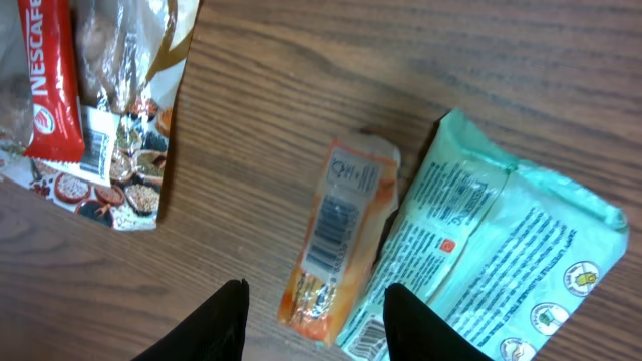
Input: The snack packet located at [355, 197]: how long in mm? Format: JSON
Output: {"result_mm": 76}
Input: Would a ruler show the snack packet located at [355, 197] as wider than 40 mm? Format: JSON
Output: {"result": false}
Input: In this picture, how far from the camera is the snack packet located at [355, 197] in mm? Format: JSON
Output: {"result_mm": 107}
